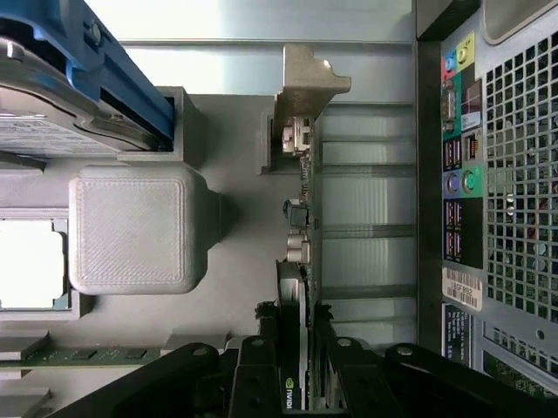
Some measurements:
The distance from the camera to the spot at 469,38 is 18 cm.
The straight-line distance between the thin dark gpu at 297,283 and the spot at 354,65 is 15 cm.
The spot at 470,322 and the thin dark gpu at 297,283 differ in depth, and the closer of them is the thin dark gpu at 297,283.
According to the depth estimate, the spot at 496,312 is 16 cm from the camera.
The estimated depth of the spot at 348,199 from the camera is 22 cm.
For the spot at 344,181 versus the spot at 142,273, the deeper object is the spot at 344,181.
